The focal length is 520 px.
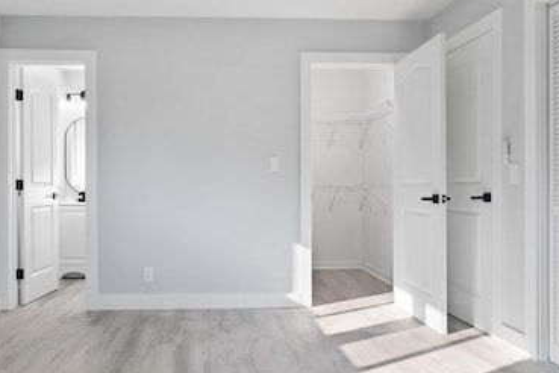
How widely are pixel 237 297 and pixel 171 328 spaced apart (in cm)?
73

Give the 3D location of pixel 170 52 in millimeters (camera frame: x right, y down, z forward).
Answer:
(-893, -1094, 4084)

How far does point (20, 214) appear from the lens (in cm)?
408

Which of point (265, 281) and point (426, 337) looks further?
point (265, 281)

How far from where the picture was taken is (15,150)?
400 cm

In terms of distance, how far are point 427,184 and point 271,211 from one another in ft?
4.01

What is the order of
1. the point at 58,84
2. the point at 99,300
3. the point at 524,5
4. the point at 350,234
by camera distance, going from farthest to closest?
the point at 350,234 → the point at 58,84 → the point at 99,300 → the point at 524,5

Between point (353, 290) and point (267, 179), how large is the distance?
147 cm

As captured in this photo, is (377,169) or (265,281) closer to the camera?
(265,281)

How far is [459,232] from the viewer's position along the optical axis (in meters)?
3.89

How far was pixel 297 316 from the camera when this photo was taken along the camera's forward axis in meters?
3.98

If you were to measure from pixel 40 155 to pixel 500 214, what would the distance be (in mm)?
3700

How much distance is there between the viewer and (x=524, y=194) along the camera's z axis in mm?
3115

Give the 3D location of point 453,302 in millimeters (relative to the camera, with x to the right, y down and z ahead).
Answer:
(1295, 861, 4074)

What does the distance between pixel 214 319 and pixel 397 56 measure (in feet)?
8.44

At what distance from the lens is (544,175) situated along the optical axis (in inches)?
118

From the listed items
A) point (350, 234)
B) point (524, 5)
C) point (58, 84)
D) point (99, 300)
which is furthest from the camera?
point (350, 234)

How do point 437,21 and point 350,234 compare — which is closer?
point 437,21

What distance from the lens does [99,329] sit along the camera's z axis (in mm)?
3521

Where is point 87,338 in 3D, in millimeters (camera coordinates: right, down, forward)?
(-1250, 981, 3313)

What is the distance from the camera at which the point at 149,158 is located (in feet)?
13.4

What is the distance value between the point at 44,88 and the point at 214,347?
9.53 ft

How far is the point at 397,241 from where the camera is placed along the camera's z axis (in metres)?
4.37
